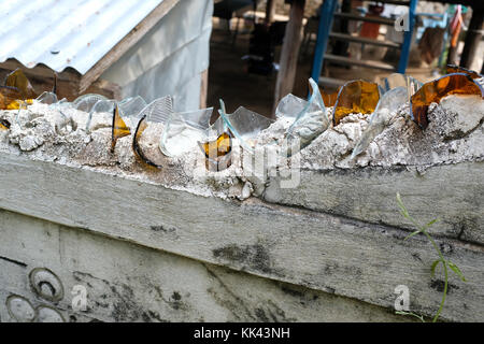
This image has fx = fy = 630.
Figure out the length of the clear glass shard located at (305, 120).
Around 10cm
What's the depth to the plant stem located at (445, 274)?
Around 82cm
